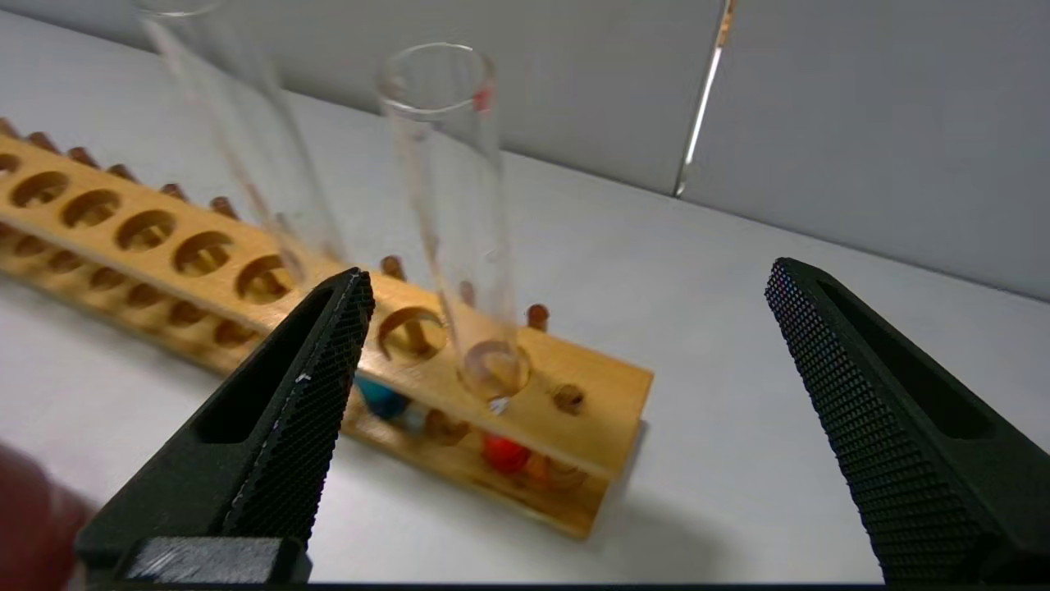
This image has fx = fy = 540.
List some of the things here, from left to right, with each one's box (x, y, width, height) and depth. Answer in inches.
- wooden test tube rack: [0, 119, 652, 419], 7.3 in
- blue ball: [354, 376, 55, 45], 8.9 in
- dark red object: [483, 434, 48, 40], 8.6 in

